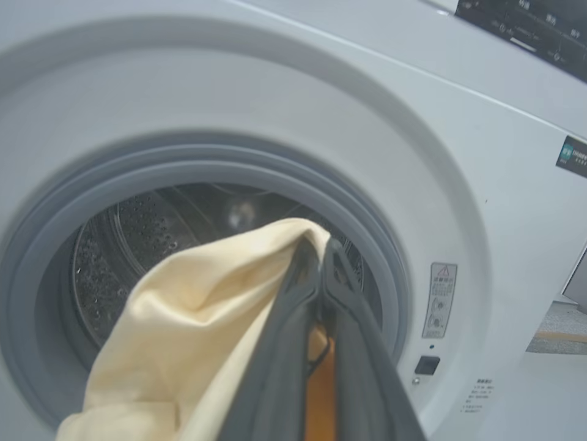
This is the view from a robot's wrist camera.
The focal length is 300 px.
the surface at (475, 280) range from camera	25.2 cm
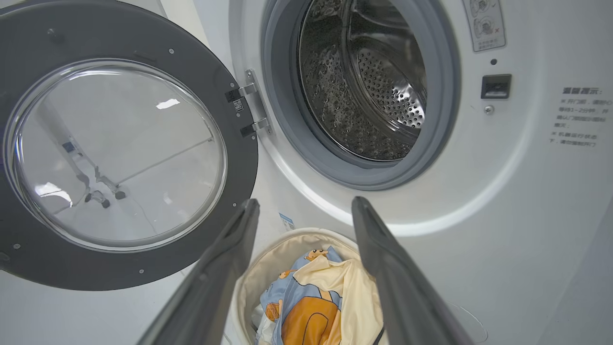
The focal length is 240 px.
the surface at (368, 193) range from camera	41.7 cm
